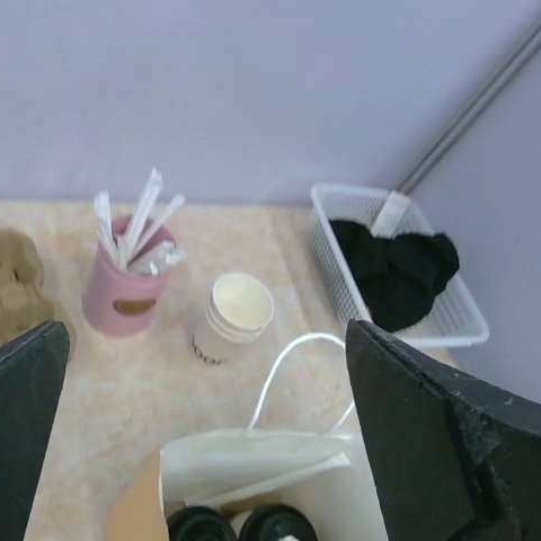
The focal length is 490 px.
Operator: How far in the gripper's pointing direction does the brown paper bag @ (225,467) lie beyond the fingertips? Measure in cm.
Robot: 7.6
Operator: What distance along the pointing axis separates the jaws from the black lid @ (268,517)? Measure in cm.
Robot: 4.5
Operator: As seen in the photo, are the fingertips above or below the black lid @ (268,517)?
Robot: above
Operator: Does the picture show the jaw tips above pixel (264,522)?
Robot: yes
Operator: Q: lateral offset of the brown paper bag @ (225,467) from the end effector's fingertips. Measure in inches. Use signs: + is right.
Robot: 0.8
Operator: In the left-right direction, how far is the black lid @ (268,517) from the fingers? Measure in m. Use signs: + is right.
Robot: 0.065
